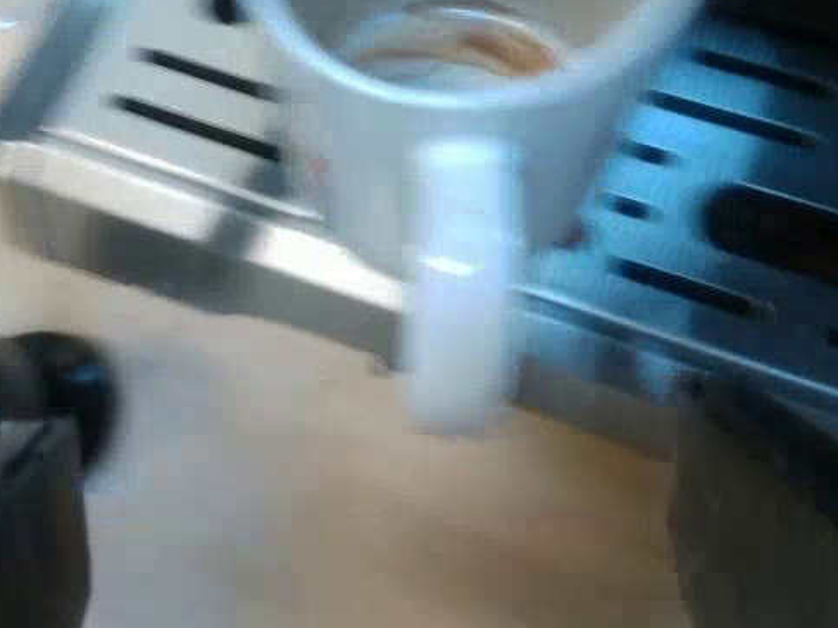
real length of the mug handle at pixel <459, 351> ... 5.1 cm
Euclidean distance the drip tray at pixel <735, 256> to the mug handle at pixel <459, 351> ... 11.2 cm
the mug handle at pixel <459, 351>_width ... 1.7 cm
